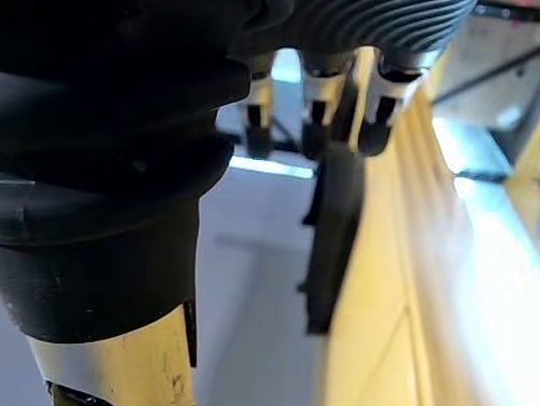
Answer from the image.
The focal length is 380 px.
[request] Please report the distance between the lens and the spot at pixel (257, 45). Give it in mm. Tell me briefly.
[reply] Somewhere near 85mm.
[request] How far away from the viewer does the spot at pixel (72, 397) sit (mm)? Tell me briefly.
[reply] That's 65mm.
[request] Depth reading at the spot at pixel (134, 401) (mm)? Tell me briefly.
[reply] Looks like 68mm.
